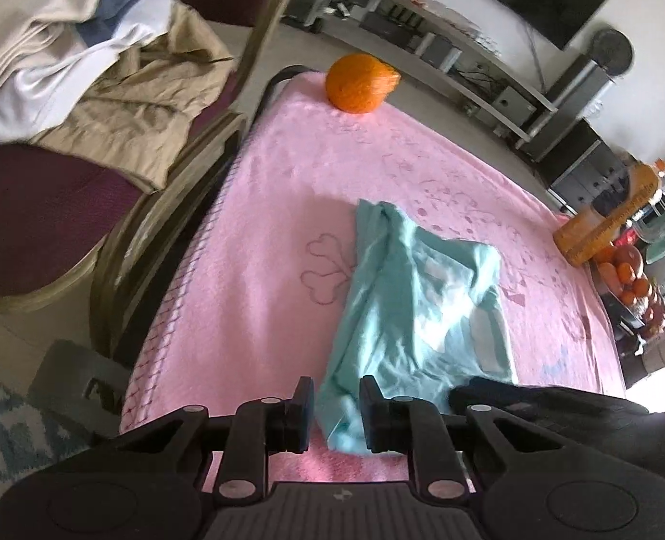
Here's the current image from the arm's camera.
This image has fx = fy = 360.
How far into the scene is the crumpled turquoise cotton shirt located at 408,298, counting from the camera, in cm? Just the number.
27.8

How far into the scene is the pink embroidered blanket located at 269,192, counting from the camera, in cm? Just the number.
32.7

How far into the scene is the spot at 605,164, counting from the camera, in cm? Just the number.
183.5

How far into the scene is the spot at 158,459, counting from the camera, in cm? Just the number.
6.2

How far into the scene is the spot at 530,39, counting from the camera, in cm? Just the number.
174.5

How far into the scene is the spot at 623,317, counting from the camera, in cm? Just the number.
58.5

